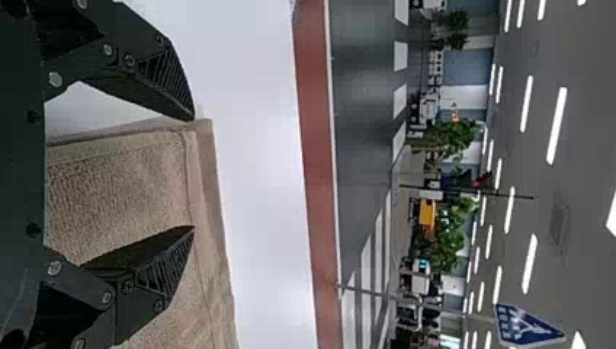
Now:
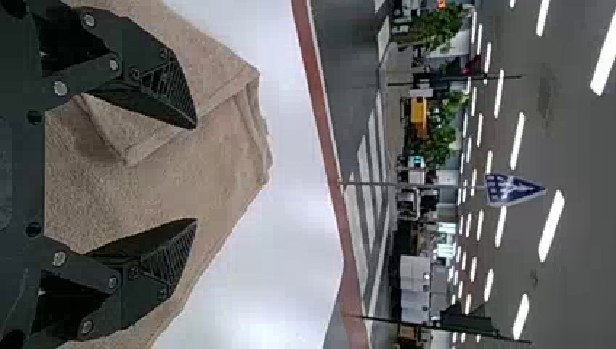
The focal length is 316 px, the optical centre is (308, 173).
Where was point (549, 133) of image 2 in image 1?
[564, 263]
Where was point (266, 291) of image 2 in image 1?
out of view
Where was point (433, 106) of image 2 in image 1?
[442, 208]
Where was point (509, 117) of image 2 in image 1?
[519, 235]
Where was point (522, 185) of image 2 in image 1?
[537, 326]
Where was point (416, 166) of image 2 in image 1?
[420, 271]
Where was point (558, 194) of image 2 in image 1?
[577, 337]
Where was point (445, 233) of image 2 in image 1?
[447, 347]
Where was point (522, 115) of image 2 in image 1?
[534, 236]
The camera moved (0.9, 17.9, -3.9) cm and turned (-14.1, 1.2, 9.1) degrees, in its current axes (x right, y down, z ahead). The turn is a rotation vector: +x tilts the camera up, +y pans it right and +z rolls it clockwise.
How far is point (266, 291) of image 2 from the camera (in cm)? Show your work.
Match in image 1: out of view, so can't triangulate
Depth ≈ 44.6 cm
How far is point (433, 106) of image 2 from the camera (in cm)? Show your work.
Match in image 1: (442, 208)
Lens distortion: small
Without the rotation = (442, 208) rotated by (14.1, -1.2, -9.1) degrees = (433, 109)
Shift in y = 109 − 106 = 3 px, too small to triangulate
Depth ≈ 1123.1 cm
